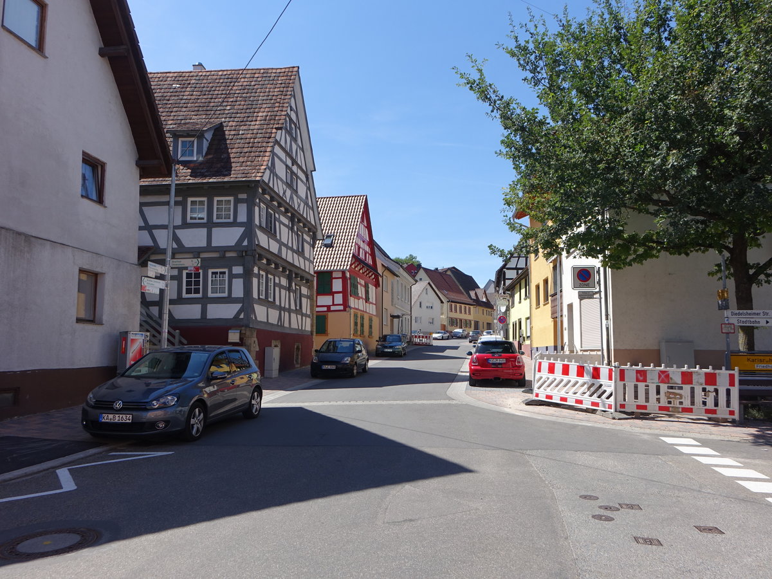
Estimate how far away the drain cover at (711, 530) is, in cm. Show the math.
Endpoints: (695, 528), (723, 531)
Actual size ≈ 22.9 cm
Size in pixels = sqrt((723 - 695)^2 + (531 - 528)^2) = 28 px
Focal length ≈ 630 px
Depth = focal length * actual size / size in pixels = 630 * 22.9 / 28 = 515.2 cm
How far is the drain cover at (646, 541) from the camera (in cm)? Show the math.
Endpoints: (634, 540), (662, 542)
Actual size ≈ 21.7 cm
Size in pixels = sqrt((662 - 634)^2 + (542 - 540)^2) = 28 px
Depth = focal length * actual size / size in pixels = 630 * 21.7 / 28 = 488.2 cm
